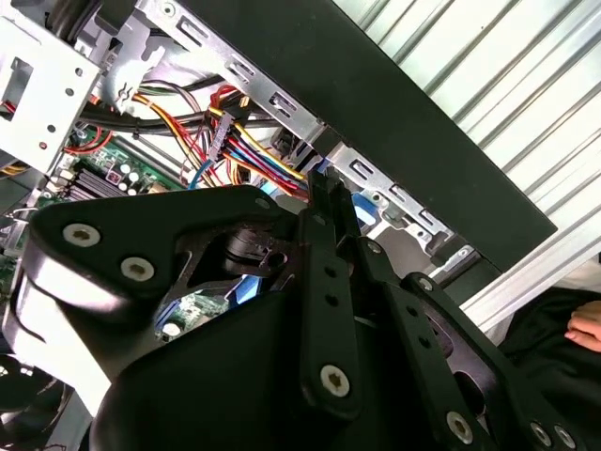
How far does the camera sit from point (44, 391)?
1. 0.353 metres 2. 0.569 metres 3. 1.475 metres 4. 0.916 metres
1
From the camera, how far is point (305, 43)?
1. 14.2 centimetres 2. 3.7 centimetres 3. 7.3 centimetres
1
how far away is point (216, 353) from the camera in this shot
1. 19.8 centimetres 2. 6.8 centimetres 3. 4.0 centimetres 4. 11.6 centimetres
2
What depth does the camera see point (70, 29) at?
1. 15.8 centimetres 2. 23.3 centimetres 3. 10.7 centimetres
1
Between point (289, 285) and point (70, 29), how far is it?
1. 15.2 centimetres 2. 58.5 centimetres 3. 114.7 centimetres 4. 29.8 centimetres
1
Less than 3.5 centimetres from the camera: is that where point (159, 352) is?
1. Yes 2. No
2
